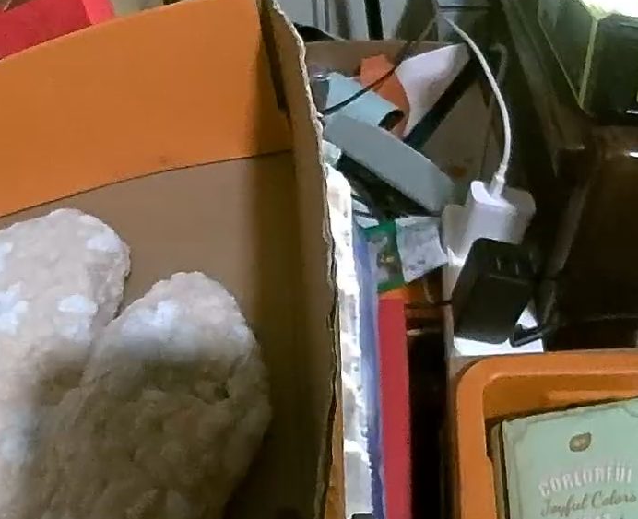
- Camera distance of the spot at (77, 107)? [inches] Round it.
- I'd say 11 in.
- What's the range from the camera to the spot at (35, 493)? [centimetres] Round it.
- Estimated at 15 cm.
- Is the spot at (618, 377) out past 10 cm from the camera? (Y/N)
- Y.
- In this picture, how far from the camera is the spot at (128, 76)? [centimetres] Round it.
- Roughly 27 cm from the viewpoint.
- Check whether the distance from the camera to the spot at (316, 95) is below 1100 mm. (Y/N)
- Y.
